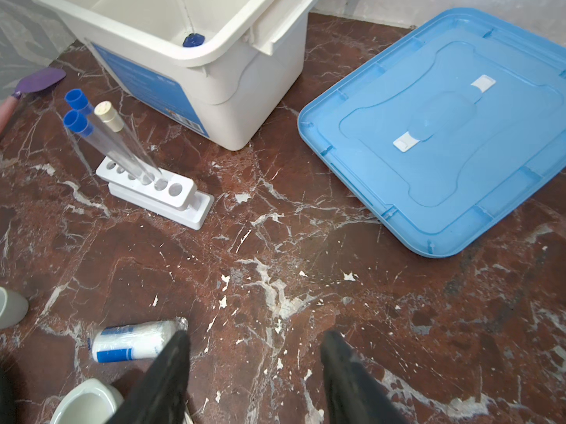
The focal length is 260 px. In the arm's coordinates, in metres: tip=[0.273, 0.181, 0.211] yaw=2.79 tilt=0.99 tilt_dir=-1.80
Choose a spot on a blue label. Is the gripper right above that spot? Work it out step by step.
Blue label: pixel (118, 354)
Spot straight below the gripper: (286, 346)
Offset right in the picture ≈ -0.168 m
Offset up in the picture ≈ -0.005 m
Picture right, in the arm's axes = (cos(yaw), sin(yaw)) = (cos(2.79), sin(2.79)) = (-0.939, 0.344)
Picture up, in the arm's axes = (-sin(yaw), cos(yaw)) = (-0.344, -0.939)
Move = offset right × picture right + offset up × picture up = -0.168 × (-0.939, 0.344) + (-0.005) × (-0.344, -0.939) = (0.159, -0.053) m
New position = tip + move = (0.273, 0.181) + (0.159, -0.053) = (0.432, 0.128) m
Distance to move = √(0.159² + (-0.053)²) = 0.168 m
Lined up (within 0.02 m)? 0.168 ≥ 0.02, so no
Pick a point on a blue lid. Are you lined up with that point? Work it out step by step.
Blue lid: pixel (457, 121)
Spot straight below the gripper: (286, 346)
Offset right in the picture ≈ 0.238 m
Offset up in the picture ≈ 0.235 m
Picture right, in the arm's axes = (cos(yaw), sin(yaw)) = (cos(2.79), sin(2.79)) = (-0.939, 0.344)
Picture up, in the arm's axes = (-sin(yaw), cos(yaw)) = (-0.344, -0.939)
Move = offset right × picture right + offset up × picture up = 0.238 × (-0.939, 0.344) + 0.235 × (-0.344, -0.939) = (-0.304, -0.139) m
New position = tip + move = (0.273, 0.181) + (-0.304, -0.139) = (-0.031, 0.042) m
Distance to move = √((-0.304)² + (-0.139)²) = 0.334 m
Lined up (within 0.02 m)? 0.334 ≥ 0.02, so no
